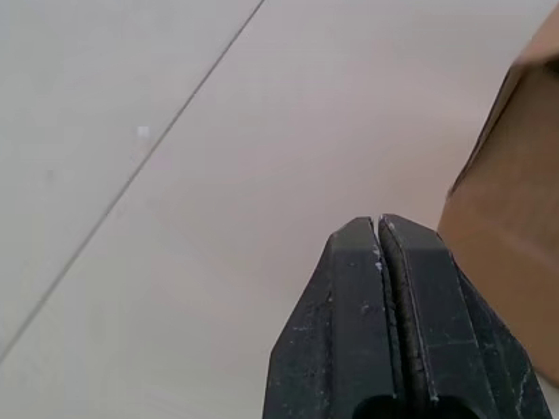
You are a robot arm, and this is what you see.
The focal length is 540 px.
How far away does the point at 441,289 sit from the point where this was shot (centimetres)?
About 6.8 centimetres
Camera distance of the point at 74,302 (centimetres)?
About 23.3 centimetres
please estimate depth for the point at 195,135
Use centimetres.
About 26.1 centimetres
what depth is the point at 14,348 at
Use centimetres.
About 22.8 centimetres
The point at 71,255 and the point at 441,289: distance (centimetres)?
About 20.9 centimetres
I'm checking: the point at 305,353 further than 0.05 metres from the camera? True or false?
True
